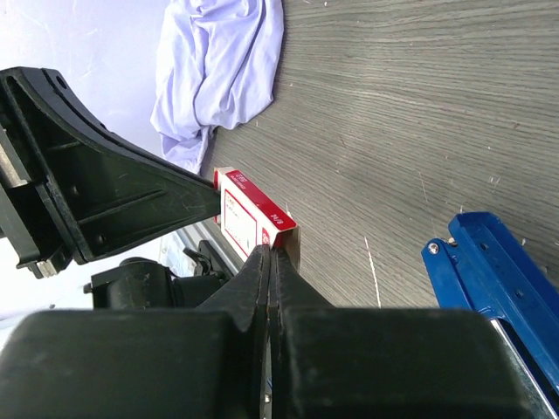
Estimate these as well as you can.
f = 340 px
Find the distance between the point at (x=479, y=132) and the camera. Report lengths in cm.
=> 18.3 centimetres
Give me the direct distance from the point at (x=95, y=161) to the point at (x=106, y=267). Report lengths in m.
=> 0.564 metres
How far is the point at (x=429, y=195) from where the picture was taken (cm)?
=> 20.8 centimetres
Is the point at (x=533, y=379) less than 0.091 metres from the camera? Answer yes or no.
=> no
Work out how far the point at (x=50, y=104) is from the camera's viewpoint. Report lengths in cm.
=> 15.9 centimetres
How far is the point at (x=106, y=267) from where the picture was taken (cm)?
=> 67.2 centimetres
